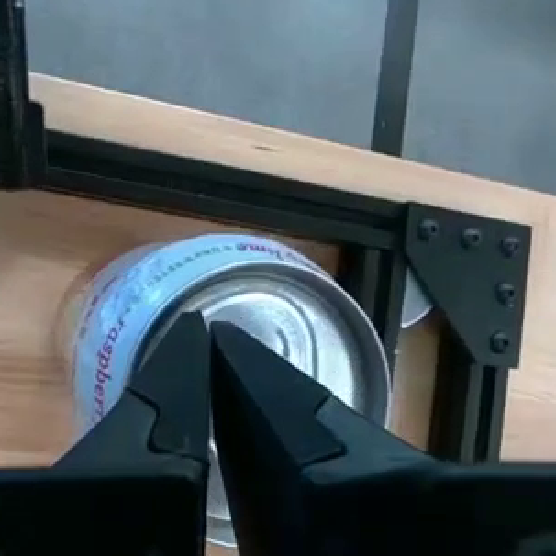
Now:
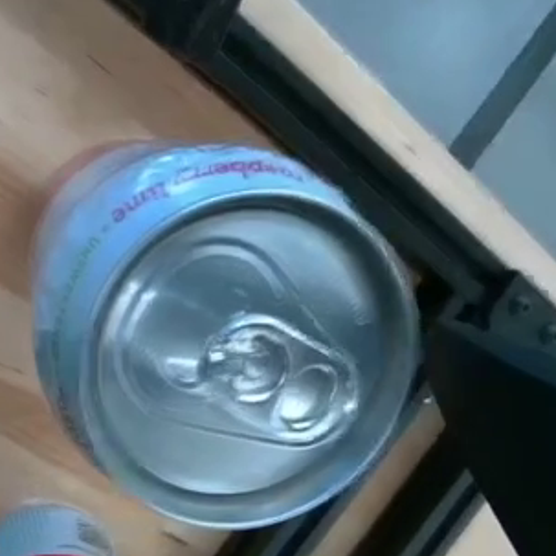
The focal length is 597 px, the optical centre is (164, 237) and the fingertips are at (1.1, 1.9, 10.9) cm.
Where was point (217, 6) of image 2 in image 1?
[21, 136]
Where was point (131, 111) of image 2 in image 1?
[17, 248]
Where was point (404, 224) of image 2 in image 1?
[293, 217]
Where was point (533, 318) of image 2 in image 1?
[446, 233]
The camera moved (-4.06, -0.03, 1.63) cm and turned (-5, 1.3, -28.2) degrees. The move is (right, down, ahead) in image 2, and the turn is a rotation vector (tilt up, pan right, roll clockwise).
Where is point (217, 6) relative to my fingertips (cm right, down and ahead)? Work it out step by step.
Match in image 1: (21, 136)
Lens distortion: small
Corrected for the turn = (21, 136) rotated by (5, -1.3, 28.2) degrees = (83, 22)
Disparity in x = 83 - 217 = -134 px
Pixels from centre = 83 - 164 = -81 px
Depth = (focal length * move right - pixels from centre * move ahead) / disparity = (597 * (-4.06) - (-81) * 1.63) / (-134) = (-2423.82 - (-132.03)) / (-134) = -2291.79 / (-134) = 17.1 cm
Right of the camera = (x - centre x) * depth / focal length = (217 - 164) * 17.1 / 597 = 1.5 cm
Down from the camera = (y - centre y) * depth / focal length = (6 - 237) * 17.1 / 597 = -6.6 cm
Offset = (right, down, depth) - fingertips = (1.5, -6.6, 17.1) - (1.1, 1.9, 10.9) = (0.4, -8.5, 6.2) cm
Is that point where the fingertips would close? no
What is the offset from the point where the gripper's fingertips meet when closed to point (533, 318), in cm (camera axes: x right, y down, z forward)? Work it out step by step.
Match in image 1: (446, 233)
Lens distortion: small
Corrected for the turn = (446, 233) rotated by (5, -1.3, 28.2) degrees = (410, 312)
Disparity in x = 410 - 533 = -123 px
Pixels from centre = 410 - 164 = 246 px
Depth = (focal length * move right - pixels from centre * move ahead) / disparity = (597 * (-4.06) - 246 * 1.63) / (-123) = (-2423.82 - 400.98) / (-123) = -2824.8 / (-123) = 23.0 cm
Right of the camera = (x - centre x) * depth / focal length = (533 - 164) * 23.0 / 597 = 14.2 cm
Down from the camera = (y - centre y) * depth / focal length = (318 - 237) * 23.0 / 597 = 3.1 cm
Offset = (right, down, depth) - fingertips = (14.2, 3.1, 23.0) - (1.1, 1.9, 10.9) = (13.1, 1.2, 12.1) cm
Is that point where the fingertips would close? no
